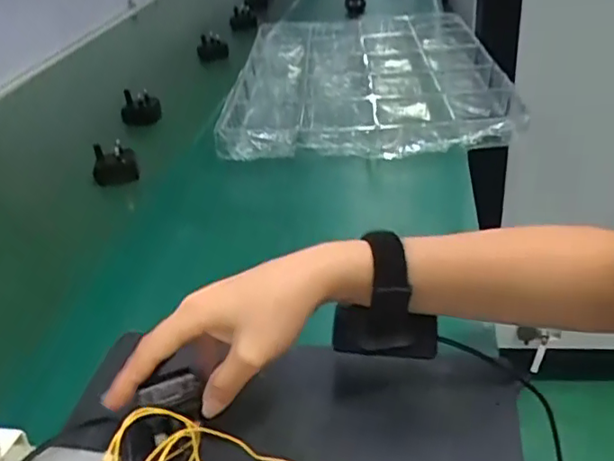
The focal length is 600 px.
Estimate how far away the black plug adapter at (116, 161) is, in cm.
70.0
